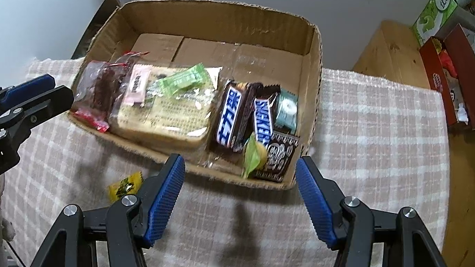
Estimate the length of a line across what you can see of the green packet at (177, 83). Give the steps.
Physical size ~ 5.2 cm
Edge pixels: (160, 91), (207, 72)
Size in pixels = sqrt((207 - 160)**2 + (91 - 72)**2) = 51 px
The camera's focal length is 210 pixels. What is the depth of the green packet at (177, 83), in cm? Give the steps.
Depth = focal length * physical size / size in pixels = 210 * 5.2 / 51 = 21.4 cm
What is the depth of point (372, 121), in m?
0.216
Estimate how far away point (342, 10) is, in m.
0.611
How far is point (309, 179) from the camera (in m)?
0.092
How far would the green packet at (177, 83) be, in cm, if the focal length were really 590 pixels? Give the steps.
Depth = focal length * physical size / size in pixels = 590 * 5.2 / 51 = 60.2 cm
